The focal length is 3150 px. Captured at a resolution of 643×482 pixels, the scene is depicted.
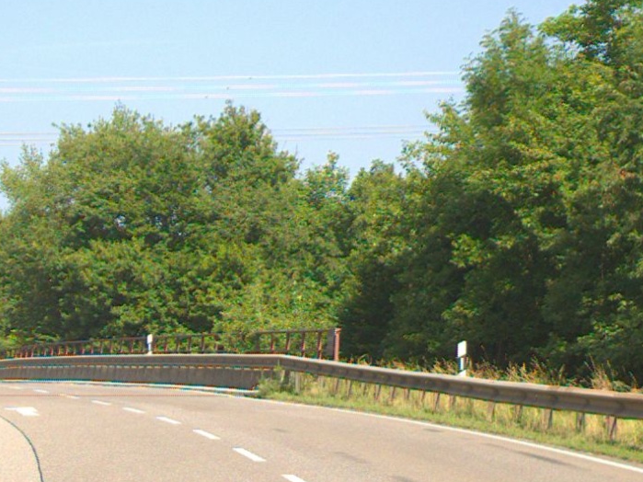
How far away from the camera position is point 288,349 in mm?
66802

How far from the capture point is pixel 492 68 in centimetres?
6320

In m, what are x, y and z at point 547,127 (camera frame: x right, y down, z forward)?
(4.31, -2.14, 60.33)

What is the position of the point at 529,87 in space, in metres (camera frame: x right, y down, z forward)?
(4.12, -3.02, 62.97)

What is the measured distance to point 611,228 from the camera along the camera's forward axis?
6121cm

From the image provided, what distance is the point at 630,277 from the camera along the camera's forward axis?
55366mm

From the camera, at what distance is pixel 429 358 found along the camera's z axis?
2401 inches

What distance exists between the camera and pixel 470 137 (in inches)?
2448

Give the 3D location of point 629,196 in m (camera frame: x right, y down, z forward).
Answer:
(5.06, -0.73, 52.00)

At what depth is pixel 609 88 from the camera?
203 feet

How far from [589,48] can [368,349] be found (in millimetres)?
7470

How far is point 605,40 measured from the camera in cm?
7095

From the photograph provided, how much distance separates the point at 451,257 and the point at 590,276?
34.6 ft

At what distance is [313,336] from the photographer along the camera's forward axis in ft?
232
